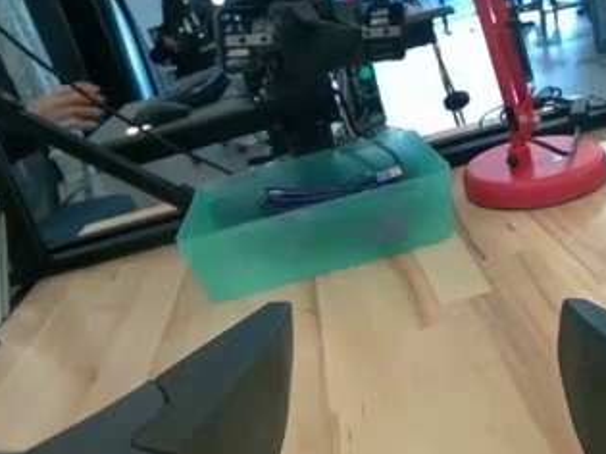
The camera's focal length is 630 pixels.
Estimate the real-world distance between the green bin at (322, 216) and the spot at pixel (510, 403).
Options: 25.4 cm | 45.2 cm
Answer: 25.4 cm
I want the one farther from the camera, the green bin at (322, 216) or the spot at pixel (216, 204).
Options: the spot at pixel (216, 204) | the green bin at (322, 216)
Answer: the spot at pixel (216, 204)
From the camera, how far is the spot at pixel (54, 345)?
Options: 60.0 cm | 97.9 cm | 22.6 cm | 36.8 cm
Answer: 60.0 cm
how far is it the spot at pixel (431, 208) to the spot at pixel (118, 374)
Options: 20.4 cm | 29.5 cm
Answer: 29.5 cm
